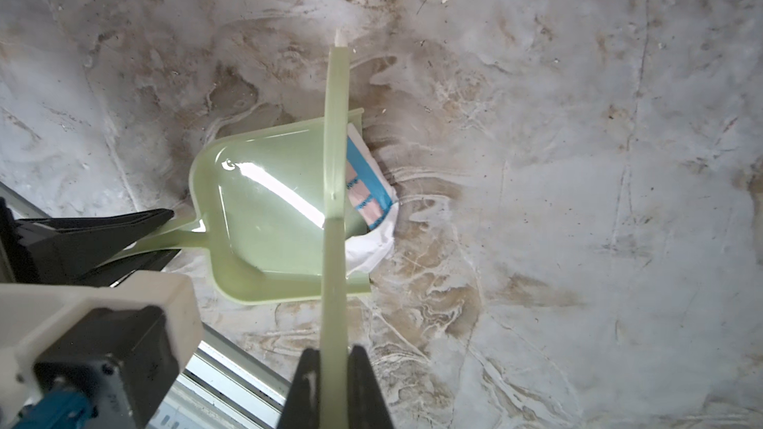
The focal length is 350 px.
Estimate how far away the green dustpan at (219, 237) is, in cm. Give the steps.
Actual size ≈ 10.1 cm
Edge pixels: (219, 139), (219, 290)
Size in the image = 290 - 139 = 151 px
Depth = focal length * actual size / size in the image = 350 * 10.1 / 151 = 23.4 cm
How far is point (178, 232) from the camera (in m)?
0.232
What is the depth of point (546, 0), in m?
0.197
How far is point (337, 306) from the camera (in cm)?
10.0
